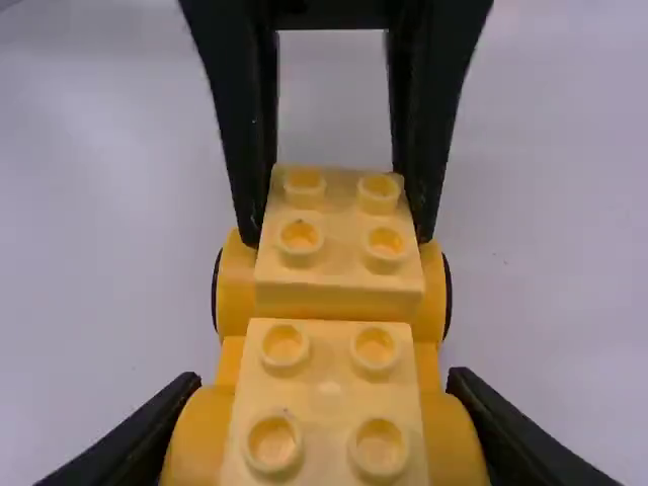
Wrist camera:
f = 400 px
Would you need to slide right to line up with the curved yellow block near column 194, row 451?
no
Distance, please: fingertips to the paler block near column 327, row 407.
It's 3.0 cm.
Estimate the camera's range to the curved yellow block near column 194, row 451.
About 6.4 cm.
